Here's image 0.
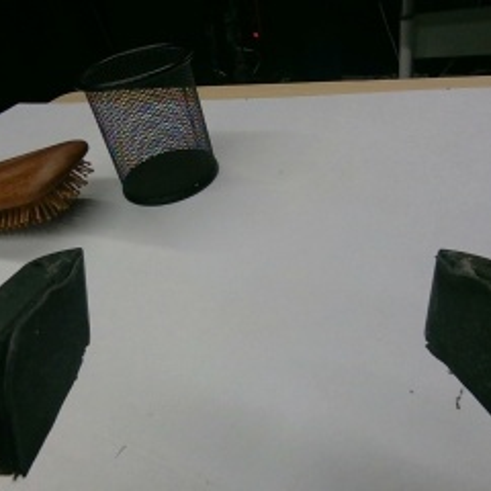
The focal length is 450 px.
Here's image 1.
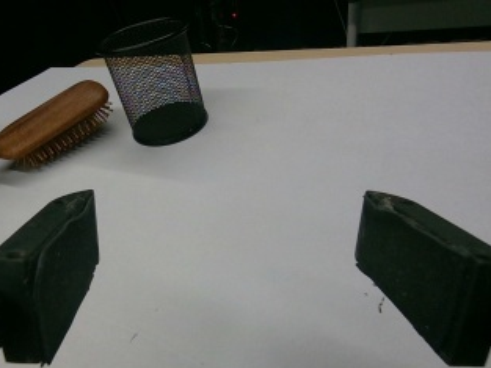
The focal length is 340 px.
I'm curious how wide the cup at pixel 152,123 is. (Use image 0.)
3.0 in
